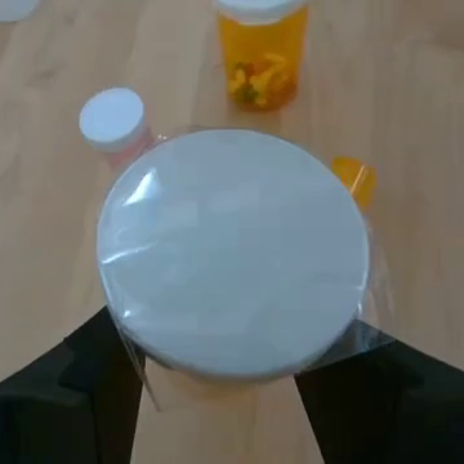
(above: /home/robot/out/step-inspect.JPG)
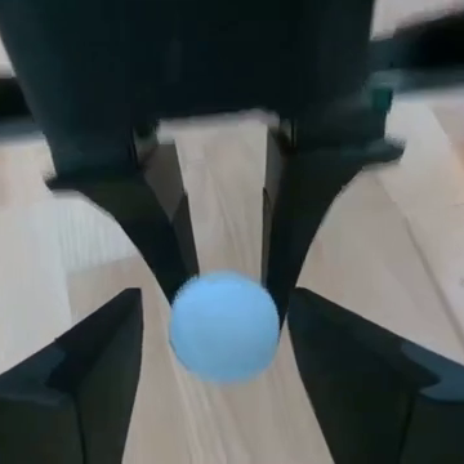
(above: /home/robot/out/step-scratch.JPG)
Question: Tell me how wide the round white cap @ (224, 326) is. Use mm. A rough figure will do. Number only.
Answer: 27

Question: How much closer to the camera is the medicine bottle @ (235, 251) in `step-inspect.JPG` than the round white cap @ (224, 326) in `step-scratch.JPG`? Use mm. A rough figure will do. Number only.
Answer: 34

